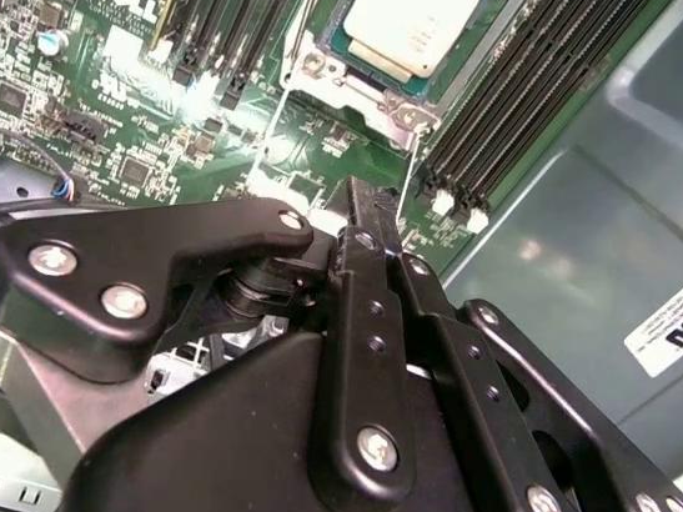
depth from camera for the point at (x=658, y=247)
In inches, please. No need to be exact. Estimated at 6 in.
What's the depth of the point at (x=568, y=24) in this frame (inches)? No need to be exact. Its depth is about 8 in.
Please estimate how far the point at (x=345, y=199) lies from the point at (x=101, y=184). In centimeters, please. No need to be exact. About 14 cm.
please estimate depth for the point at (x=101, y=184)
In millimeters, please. 231 mm from the camera.
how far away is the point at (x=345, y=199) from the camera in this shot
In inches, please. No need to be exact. About 6 in.
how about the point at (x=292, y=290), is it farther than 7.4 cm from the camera Yep
